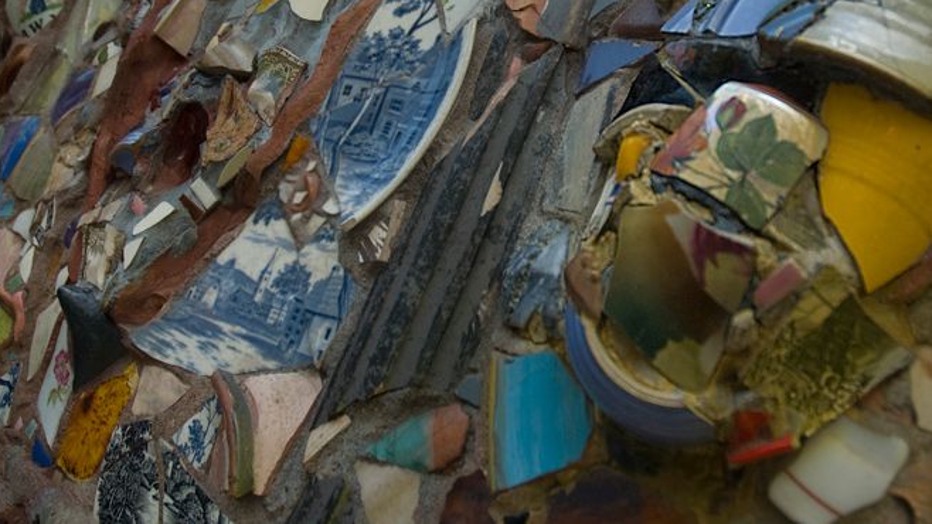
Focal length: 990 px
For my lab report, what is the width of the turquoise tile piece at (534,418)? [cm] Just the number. 6.0
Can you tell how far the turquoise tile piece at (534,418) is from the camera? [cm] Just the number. 58.3
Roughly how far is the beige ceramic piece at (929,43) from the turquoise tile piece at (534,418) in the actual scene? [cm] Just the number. 30.3
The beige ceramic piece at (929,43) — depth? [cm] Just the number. 49.9
